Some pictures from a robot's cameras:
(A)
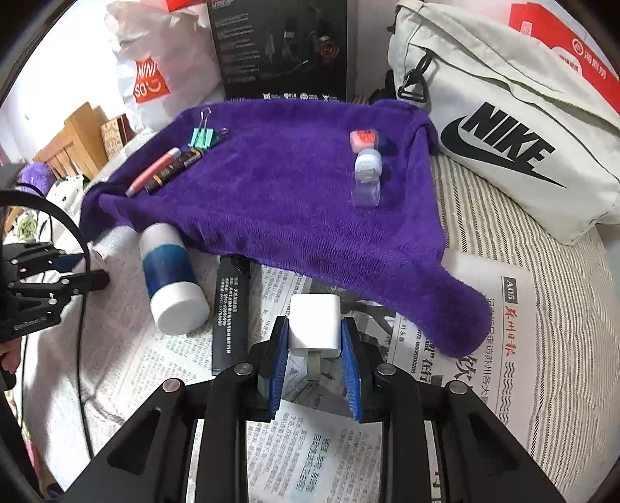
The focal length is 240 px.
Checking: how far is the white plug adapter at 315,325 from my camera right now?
11.2 centimeters
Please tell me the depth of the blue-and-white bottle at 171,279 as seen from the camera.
12.0 centimeters
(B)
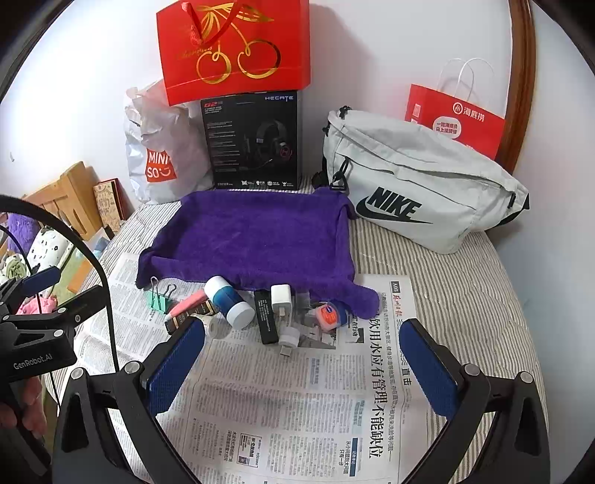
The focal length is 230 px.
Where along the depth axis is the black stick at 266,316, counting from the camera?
28.5 centimeters
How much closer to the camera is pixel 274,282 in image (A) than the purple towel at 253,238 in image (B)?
24.7 centimeters
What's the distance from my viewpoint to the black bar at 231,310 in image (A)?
13.1 centimeters
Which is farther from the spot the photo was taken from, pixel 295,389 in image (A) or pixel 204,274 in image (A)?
pixel 204,274 in image (A)
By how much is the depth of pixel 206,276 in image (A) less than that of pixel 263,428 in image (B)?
3.3 centimeters
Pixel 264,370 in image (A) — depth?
7.7 centimeters
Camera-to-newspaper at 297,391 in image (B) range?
22.2 centimeters
